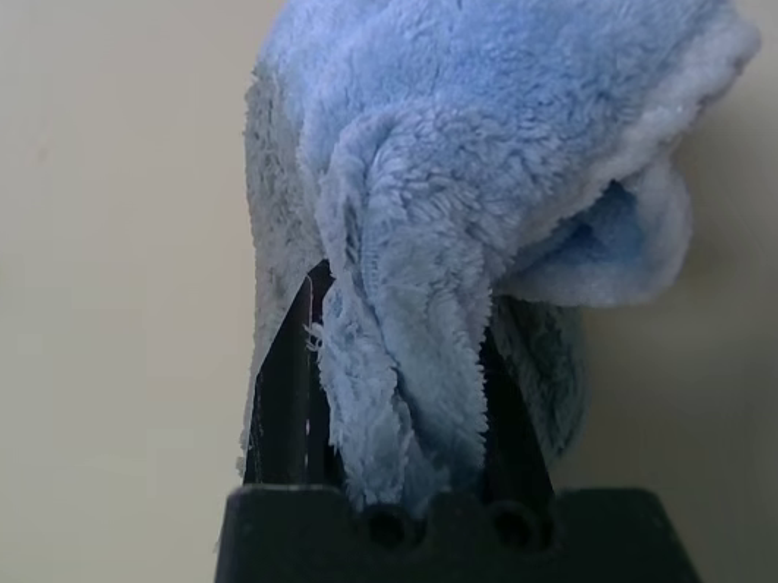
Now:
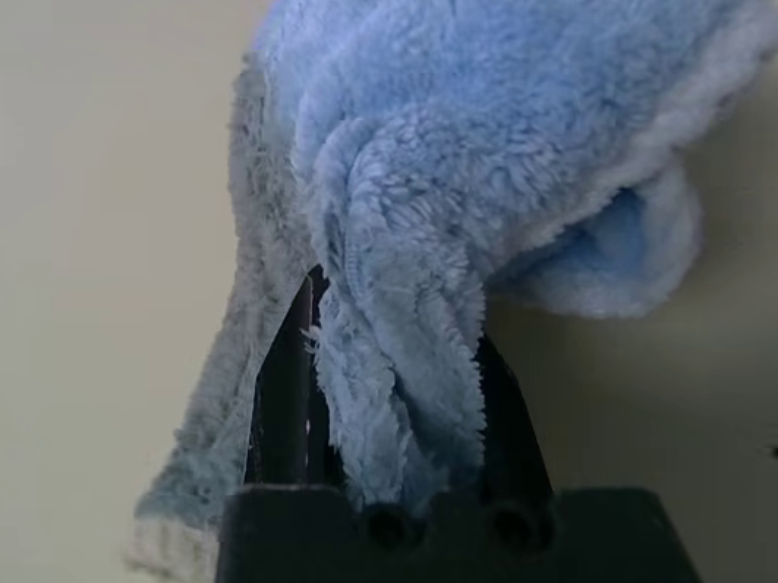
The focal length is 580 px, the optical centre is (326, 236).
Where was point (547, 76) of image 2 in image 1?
moved
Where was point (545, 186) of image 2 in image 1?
moved
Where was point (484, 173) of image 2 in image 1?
moved
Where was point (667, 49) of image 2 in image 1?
moved
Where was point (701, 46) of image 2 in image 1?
moved
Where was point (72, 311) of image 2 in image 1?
[210, 163]
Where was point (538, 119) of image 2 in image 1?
moved
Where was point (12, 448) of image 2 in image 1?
[137, 292]
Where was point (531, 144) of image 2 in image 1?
moved
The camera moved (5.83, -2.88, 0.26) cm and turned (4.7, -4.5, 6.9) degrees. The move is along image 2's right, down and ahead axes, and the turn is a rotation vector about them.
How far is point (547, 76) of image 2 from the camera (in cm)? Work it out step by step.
Same point in image 1: it moved, so can't triangulate
Depth by eye ≈ 8.8 cm
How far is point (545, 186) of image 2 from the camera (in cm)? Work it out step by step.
Same point in image 1: it moved, so can't triangulate
Depth by eye ≈ 8.6 cm
